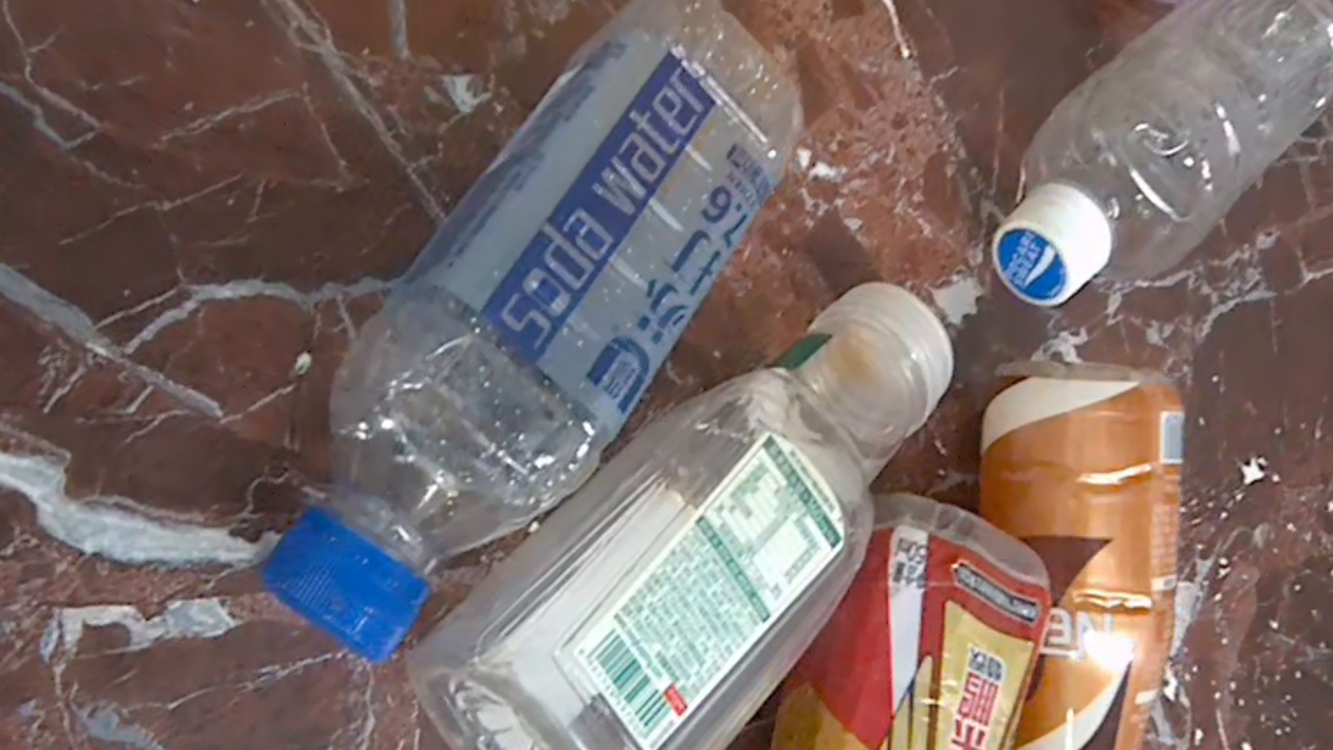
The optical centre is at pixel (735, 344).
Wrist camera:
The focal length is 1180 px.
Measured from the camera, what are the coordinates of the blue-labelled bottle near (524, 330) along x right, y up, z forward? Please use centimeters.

(-4.5, 0.4, 25.3)

